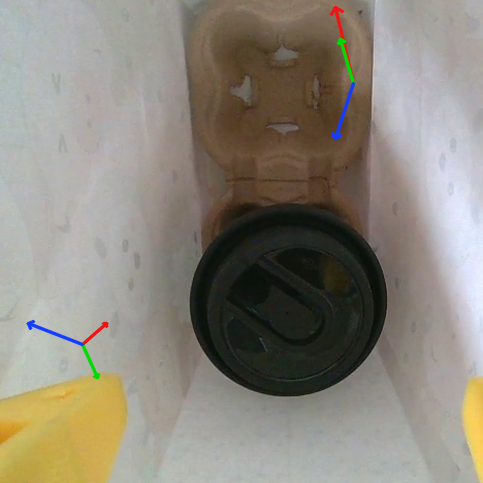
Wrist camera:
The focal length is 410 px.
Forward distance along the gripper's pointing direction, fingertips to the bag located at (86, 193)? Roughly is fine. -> roughly 0.05 m
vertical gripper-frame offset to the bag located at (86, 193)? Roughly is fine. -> up: 0.03 m
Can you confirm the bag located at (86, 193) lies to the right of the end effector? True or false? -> false
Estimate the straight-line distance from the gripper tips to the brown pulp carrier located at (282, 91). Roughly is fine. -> roughly 0.23 m
